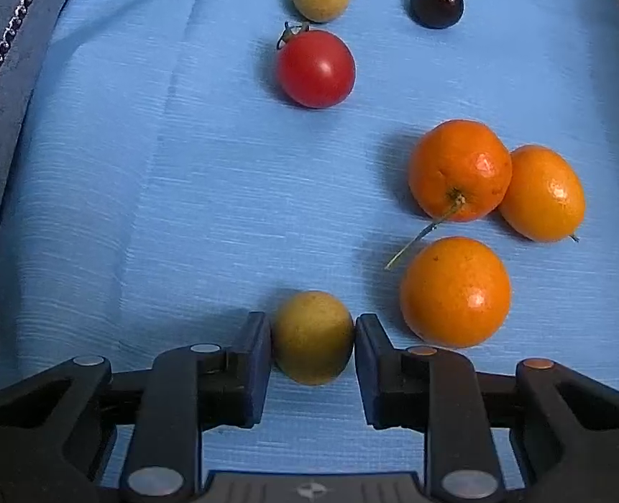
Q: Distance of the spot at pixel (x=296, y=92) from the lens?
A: 0.204 m, roughly.
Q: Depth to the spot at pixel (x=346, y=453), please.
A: I'd estimate 0.169 m.
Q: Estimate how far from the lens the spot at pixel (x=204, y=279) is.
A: It's about 0.179 m away.
